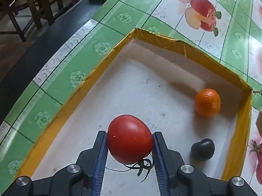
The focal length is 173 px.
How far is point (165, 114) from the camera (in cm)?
20.9
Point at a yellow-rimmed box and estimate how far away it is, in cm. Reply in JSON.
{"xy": [86, 87], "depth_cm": 18.6}
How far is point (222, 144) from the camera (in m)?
0.20
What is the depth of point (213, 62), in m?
0.20
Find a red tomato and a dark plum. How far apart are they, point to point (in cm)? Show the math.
Red tomato: pixel (130, 142), depth ≈ 10.5 cm
Dark plum: pixel (202, 149), depth ≈ 17.6 cm
Offset across the image ≈ 8.7 cm
Depth offset = 17.6 − 10.5 = 7.1 cm
Total distance = √(offset across the image² + depth offset²) = √(8.7² + 7.1²) = 11.2 cm
